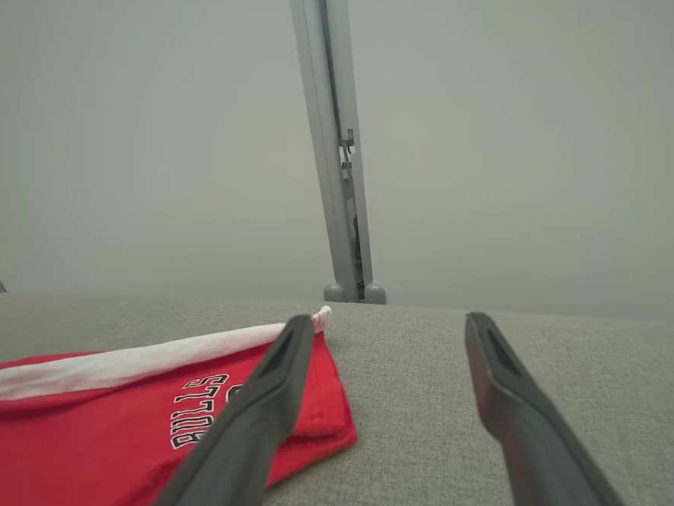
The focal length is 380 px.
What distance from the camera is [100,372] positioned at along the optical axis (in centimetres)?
25.3

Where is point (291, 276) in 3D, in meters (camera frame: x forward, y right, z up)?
(0.741, -0.088, -0.047)

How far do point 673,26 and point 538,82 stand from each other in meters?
0.152

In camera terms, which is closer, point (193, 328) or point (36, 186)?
point (193, 328)

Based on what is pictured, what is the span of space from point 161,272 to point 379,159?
538mm

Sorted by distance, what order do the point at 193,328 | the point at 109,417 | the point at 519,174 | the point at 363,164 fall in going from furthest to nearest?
1. the point at 363,164
2. the point at 519,174
3. the point at 193,328
4. the point at 109,417

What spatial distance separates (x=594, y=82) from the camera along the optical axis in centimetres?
45.2

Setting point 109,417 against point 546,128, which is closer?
point 109,417

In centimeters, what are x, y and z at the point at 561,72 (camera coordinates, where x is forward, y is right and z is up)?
(46.4, 28.0, 22.8)

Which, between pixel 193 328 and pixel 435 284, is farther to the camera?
pixel 435 284

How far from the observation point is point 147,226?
80.9 centimetres

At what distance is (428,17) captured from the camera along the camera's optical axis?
50.1cm

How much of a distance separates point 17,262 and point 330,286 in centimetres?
82.5

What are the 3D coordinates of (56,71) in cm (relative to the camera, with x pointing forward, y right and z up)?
(72.6, -48.1, 31.1)

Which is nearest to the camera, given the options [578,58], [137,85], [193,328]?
[193,328]

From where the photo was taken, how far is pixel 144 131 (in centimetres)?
71.5

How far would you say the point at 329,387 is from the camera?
0.233 m

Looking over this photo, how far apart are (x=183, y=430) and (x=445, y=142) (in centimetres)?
49.1

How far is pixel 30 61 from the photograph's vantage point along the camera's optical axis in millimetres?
736

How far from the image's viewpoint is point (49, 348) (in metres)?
0.366

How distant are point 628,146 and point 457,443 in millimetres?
475

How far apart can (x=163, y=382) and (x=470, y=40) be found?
514 millimetres

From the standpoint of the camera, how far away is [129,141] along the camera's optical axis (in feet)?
2.410
